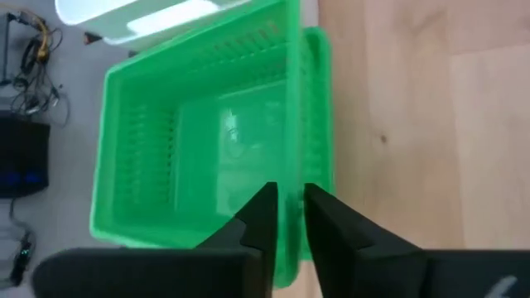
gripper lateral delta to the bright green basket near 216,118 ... 0.05 meters to the left.
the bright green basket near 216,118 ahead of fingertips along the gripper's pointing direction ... 0.12 meters.
